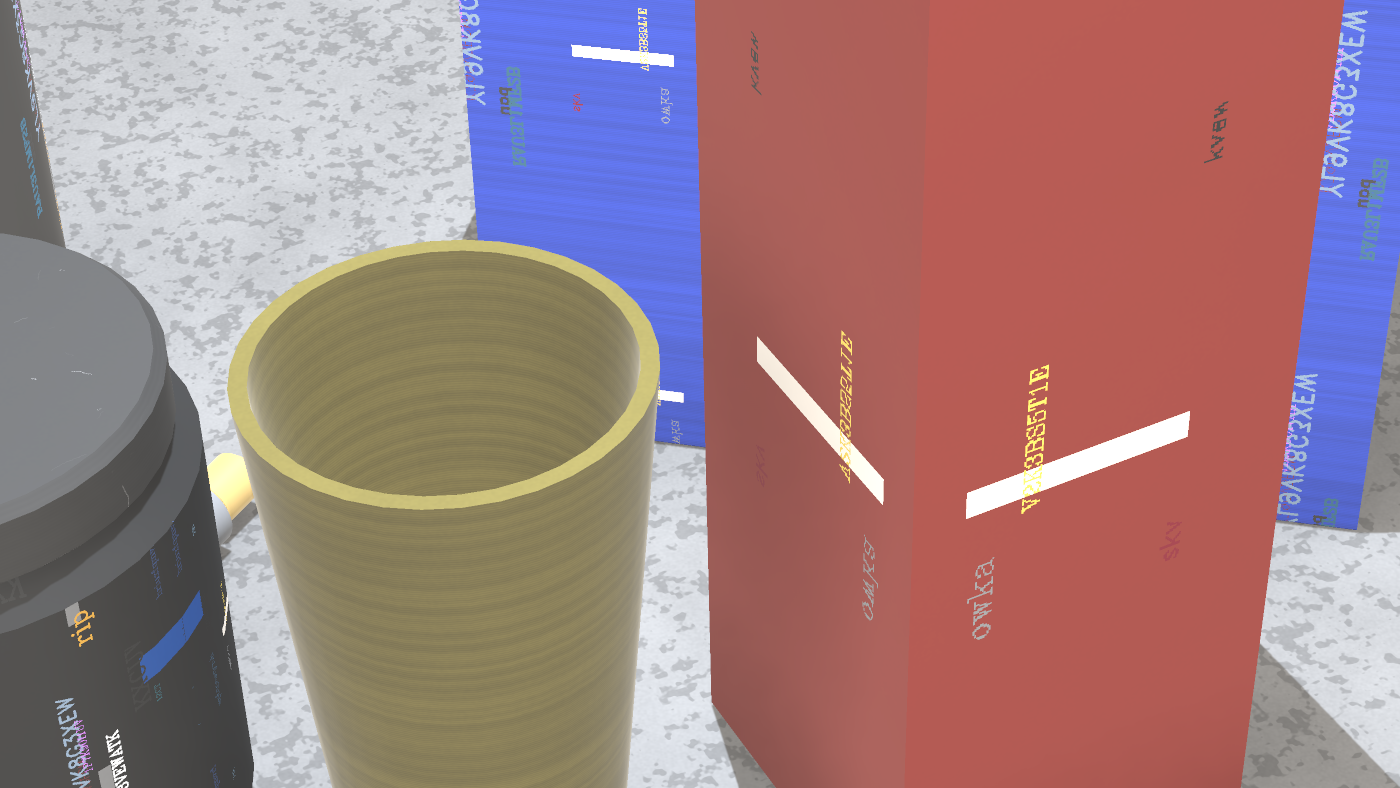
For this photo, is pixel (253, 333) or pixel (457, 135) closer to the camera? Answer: pixel (253, 333)
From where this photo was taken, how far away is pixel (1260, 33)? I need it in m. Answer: 0.438
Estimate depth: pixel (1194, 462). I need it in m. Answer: 0.487
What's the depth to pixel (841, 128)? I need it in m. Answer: 0.442
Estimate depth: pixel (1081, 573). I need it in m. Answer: 0.489
